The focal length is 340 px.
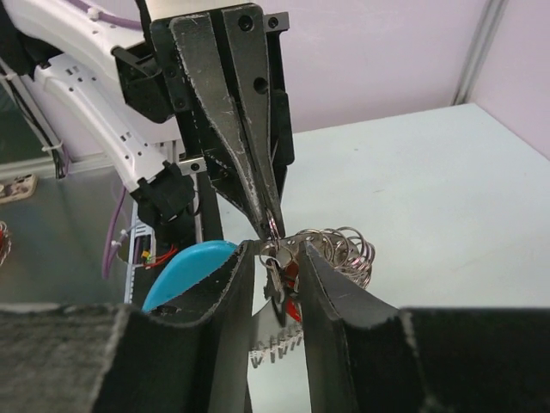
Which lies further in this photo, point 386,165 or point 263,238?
point 386,165

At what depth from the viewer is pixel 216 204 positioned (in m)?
0.663

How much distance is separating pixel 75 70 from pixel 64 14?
0.115 meters

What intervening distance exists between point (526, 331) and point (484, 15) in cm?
98.9

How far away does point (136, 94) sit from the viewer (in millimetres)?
309

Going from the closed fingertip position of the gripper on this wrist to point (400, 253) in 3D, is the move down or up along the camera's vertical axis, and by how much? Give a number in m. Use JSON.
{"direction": "down", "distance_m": 0.057}

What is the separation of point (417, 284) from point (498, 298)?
11.6 cm

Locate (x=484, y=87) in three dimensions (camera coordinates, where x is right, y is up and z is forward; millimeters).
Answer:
(525, 310, 849)

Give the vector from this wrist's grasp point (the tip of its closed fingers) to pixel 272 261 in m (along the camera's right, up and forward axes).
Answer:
(-0.002, -0.009, 0.019)

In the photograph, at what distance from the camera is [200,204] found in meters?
0.665

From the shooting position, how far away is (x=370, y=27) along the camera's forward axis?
74.1 centimetres

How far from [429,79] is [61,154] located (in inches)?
35.93

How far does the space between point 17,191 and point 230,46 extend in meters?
0.747

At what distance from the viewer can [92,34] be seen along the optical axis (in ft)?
1.082

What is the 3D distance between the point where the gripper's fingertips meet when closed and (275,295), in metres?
0.039

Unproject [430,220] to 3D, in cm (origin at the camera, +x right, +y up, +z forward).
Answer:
(27.4, -2.1, 60.7)

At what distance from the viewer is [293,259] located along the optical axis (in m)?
0.168

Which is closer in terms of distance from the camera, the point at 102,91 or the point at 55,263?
the point at 102,91

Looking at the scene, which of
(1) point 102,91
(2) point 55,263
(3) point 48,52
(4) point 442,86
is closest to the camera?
(3) point 48,52

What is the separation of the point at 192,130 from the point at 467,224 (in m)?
0.550

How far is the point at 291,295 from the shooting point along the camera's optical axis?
170 mm

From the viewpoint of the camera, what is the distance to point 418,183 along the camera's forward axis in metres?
0.678

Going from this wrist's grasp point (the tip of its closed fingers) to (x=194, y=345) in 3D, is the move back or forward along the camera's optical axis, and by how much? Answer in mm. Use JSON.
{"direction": "back", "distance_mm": 100}

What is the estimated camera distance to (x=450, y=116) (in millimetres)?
848

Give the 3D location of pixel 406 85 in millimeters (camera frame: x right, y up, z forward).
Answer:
(329, 319, 865)

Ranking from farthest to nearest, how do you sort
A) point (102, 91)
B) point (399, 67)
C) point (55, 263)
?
point (399, 67), point (55, 263), point (102, 91)

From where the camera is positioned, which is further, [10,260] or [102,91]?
[10,260]
